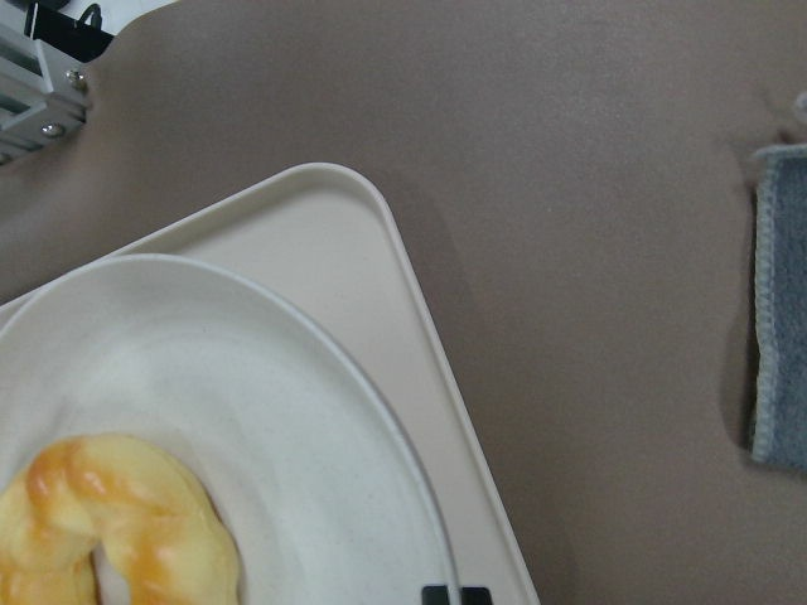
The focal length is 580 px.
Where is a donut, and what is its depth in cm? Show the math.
Pixel: (107, 490)
Endpoints: (119, 434), (119, 571)
Size in the image = 571 - 434 = 137 px
True size ≈ 4.5 cm
Depth = focal length * true size / size in the image = 580 * 4.5 / 137 = 19.1 cm
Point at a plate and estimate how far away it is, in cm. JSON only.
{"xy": [164, 349], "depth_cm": 21.2}
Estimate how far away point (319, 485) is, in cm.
19.7
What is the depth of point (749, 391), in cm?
20.7
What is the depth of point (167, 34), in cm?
27.2
